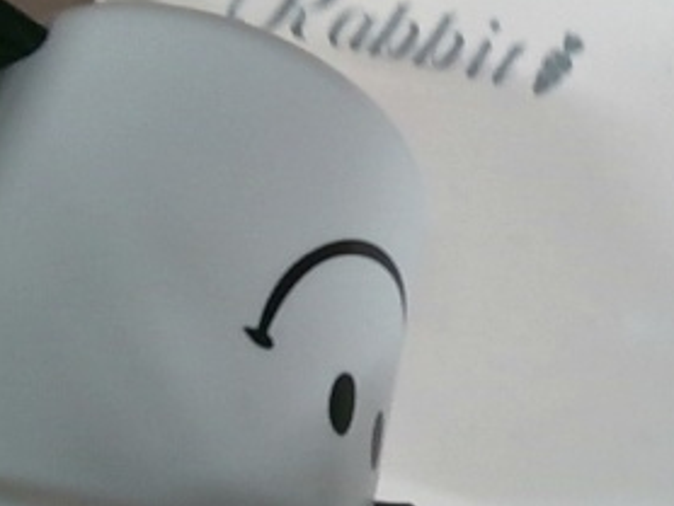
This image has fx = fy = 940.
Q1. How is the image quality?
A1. The picture is soft and a little grainy, with muted, greyish colours.

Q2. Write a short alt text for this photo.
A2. A white rounded object with an upside-down smiley face, in front of a pale surface with the word "Rabbit" on it.

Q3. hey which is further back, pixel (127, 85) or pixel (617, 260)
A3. Pixel (617, 260) is further away.

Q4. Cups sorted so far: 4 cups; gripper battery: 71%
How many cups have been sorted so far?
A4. So far, 4 cups have been sorted.

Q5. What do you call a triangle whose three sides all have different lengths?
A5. A scalene triangle

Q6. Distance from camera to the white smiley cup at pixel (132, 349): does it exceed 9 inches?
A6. No

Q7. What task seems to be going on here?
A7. Possibly handling or approaching a white object

